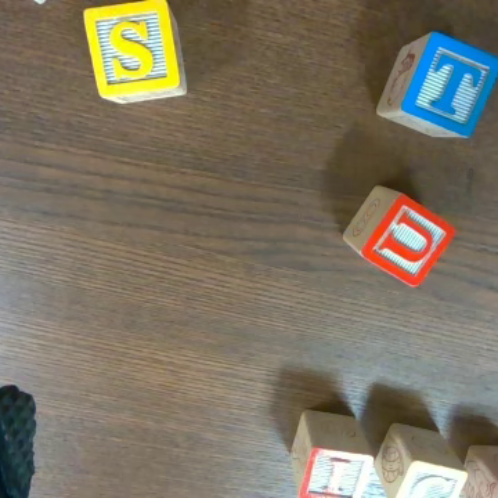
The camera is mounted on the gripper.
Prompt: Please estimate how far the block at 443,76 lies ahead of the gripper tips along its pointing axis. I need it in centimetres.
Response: Still 10.9cm.

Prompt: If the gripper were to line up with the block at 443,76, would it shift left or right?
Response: For the block at 443,76, it's right.

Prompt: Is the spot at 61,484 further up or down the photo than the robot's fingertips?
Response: In the photo, the spot at 61,484 appears further down.

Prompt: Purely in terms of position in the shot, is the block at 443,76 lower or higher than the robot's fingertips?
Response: In the shot, the block at 443,76 appears higher than the robot's fingertips.

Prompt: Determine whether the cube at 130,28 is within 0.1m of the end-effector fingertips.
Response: No

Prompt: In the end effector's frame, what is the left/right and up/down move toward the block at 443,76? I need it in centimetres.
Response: It's 7.2cm right and 5.7cm up.

